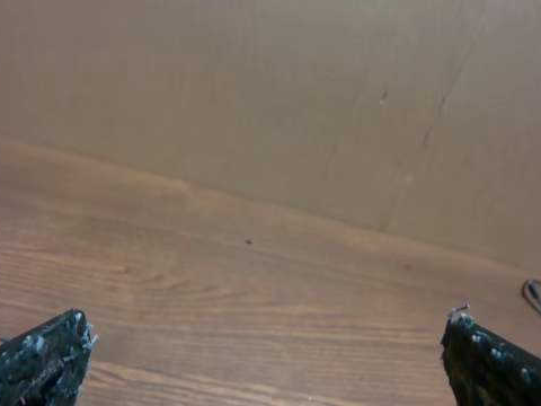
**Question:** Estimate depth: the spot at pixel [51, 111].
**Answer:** 57.7 centimetres.

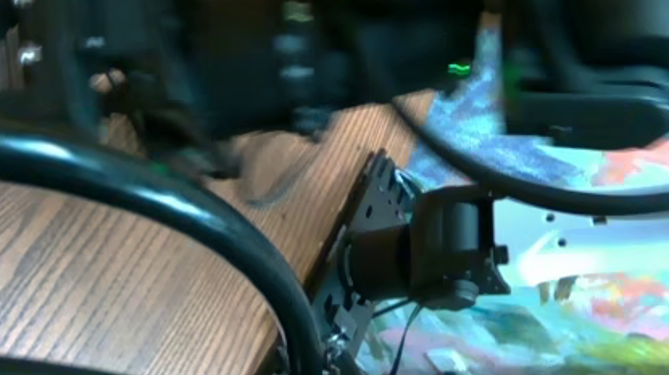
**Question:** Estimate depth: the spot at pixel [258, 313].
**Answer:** 41.8 centimetres.

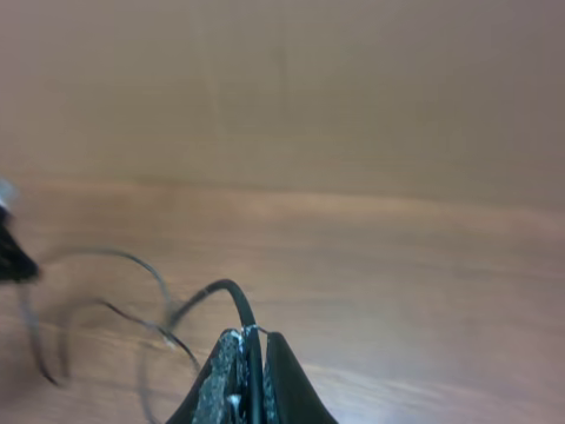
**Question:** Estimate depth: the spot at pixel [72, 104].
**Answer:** 77.7 centimetres.

